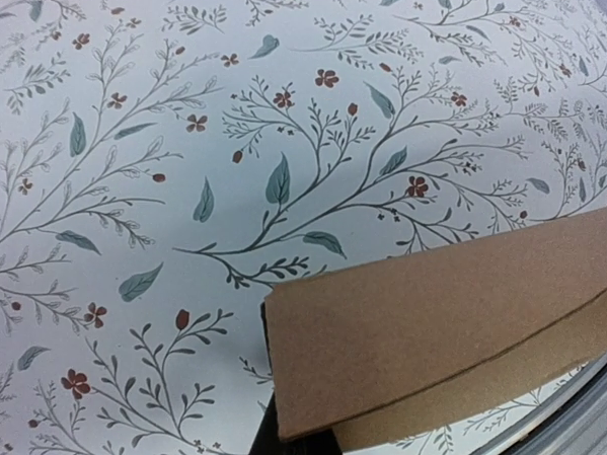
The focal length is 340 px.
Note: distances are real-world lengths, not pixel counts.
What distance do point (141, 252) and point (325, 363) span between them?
0.146 meters

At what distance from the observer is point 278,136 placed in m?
0.209

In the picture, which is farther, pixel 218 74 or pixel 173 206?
pixel 218 74

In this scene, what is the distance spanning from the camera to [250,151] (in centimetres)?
20.5

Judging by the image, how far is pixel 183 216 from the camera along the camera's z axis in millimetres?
191

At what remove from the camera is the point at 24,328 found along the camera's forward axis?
0.162 metres

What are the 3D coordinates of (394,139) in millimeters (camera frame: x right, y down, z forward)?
(61, -58, 220)

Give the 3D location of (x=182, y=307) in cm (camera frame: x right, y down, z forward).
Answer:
(-6.7, 4.5, 18.1)

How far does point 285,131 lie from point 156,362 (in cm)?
15.8

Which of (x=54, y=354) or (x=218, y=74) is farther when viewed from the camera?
(x=218, y=74)

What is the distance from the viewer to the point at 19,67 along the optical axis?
7.74 inches

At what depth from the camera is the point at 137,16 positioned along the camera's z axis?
0.218 m

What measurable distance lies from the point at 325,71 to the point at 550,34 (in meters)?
0.296

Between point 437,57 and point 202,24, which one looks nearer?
point 202,24

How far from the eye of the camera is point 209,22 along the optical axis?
0.223 meters

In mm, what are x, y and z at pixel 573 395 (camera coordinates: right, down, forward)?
(226, 141, 204)

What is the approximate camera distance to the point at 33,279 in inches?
6.68

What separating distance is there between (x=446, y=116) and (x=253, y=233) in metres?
0.162

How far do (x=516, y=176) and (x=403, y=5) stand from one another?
174 mm

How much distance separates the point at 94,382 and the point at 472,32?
15.71 inches

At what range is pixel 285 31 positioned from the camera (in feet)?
0.749
